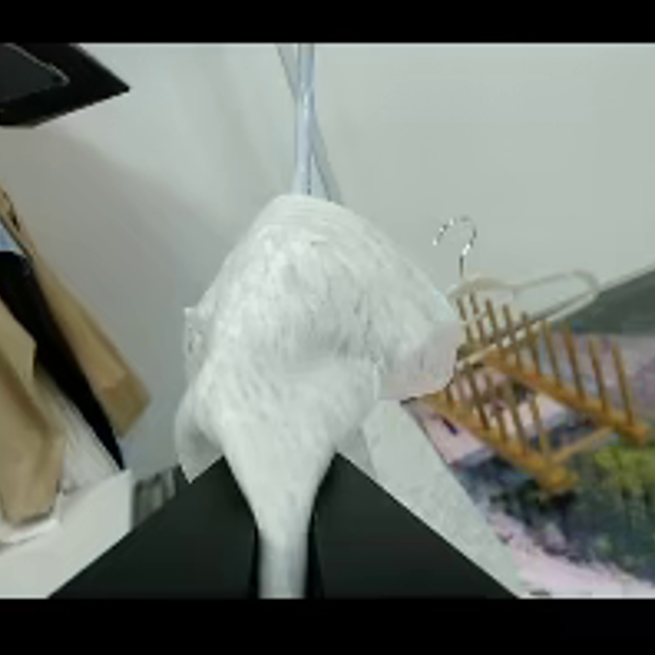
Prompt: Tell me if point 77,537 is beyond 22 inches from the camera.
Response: Yes.

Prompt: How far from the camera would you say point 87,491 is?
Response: About 47.8 inches.

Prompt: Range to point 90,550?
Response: Point 90,550 sits about 40.2 inches away.

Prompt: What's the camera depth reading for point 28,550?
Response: Estimated at 42.6 inches.

